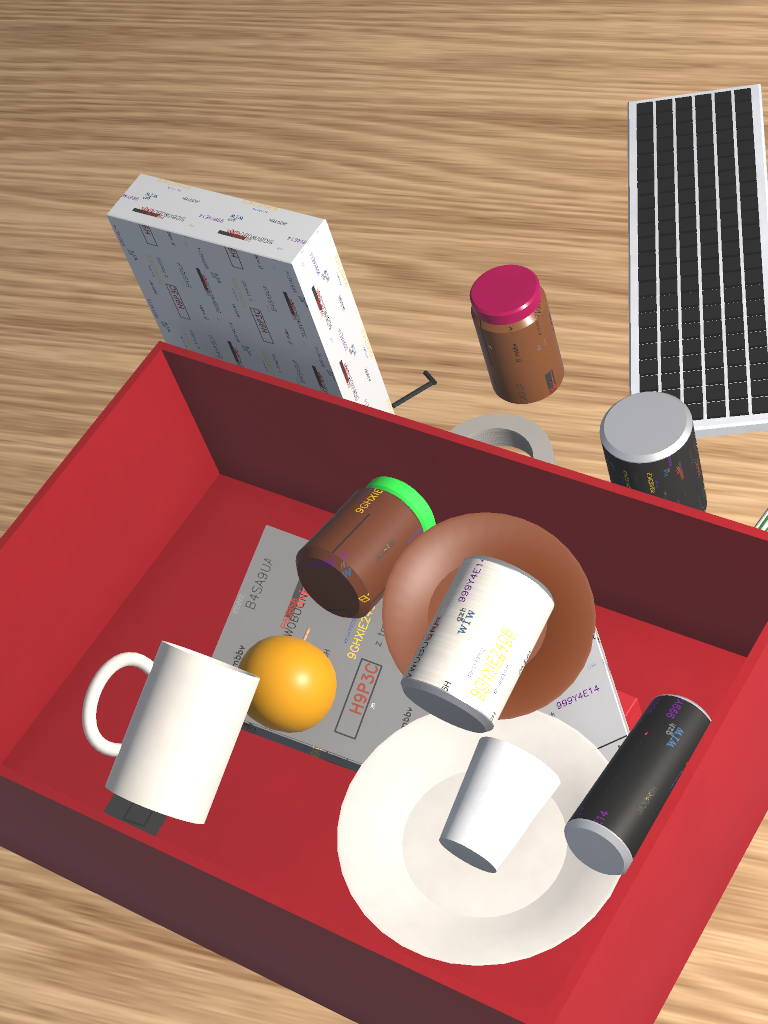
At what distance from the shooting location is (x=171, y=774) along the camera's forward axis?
1411 millimetres

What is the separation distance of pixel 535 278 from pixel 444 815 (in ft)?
1.627

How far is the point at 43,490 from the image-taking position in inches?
64.14

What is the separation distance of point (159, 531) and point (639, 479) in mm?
437

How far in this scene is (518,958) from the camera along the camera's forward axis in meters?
1.376

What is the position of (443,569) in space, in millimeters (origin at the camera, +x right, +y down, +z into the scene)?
(45, 43, 1524)

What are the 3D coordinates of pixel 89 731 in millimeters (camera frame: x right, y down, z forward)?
(-210, 156, 1438)

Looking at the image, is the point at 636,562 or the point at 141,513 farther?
the point at 141,513

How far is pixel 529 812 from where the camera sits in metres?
1.419

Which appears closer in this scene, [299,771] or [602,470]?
[299,771]

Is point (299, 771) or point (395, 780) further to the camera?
point (299, 771)

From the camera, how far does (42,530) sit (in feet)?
5.370

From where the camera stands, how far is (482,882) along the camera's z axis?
56.48 inches

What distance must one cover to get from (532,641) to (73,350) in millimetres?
716

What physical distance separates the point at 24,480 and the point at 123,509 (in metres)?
0.201

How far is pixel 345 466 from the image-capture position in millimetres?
1684

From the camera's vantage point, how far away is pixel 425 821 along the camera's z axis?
1469 mm
